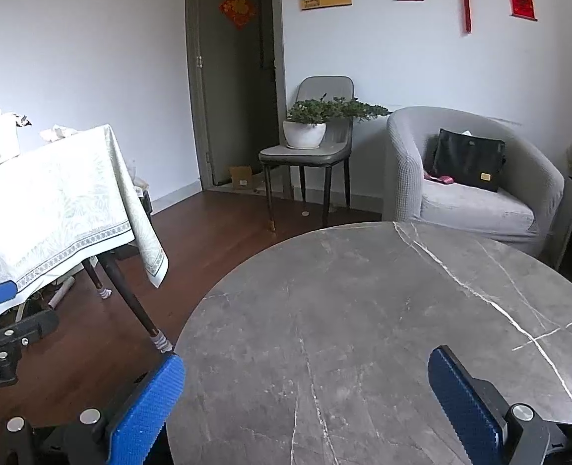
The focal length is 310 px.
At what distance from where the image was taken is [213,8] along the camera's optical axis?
6.452ft

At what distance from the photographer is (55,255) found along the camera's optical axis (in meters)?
0.522

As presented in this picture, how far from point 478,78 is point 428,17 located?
1.362 ft

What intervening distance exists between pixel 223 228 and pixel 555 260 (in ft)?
6.095

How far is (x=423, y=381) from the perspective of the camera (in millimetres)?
194

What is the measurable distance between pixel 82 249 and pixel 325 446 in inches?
26.12

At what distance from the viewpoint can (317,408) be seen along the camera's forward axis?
0.187 m

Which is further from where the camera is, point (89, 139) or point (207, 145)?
point (207, 145)

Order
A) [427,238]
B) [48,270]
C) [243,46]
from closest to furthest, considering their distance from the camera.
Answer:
[427,238]
[48,270]
[243,46]

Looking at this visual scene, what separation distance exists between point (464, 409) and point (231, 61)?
2.737 m

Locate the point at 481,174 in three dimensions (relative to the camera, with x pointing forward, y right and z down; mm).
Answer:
(1077, 812, -265)

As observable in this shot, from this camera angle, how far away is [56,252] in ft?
1.726

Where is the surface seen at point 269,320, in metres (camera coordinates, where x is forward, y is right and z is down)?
(0.278, -0.016, 0.082)

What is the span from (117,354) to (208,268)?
58.9 cm

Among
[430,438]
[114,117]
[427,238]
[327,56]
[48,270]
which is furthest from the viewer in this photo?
[114,117]

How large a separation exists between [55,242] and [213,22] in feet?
7.574

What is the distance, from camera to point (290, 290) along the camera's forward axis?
31.7 centimetres

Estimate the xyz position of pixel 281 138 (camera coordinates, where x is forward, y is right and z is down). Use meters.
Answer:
(1.907, -0.037, -0.610)

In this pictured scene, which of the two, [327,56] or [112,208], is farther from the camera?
[327,56]

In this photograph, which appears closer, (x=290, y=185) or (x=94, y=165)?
(x=94, y=165)

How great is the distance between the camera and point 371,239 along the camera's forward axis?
407 mm

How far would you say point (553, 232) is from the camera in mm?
1166

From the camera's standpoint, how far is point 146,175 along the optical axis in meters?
2.018
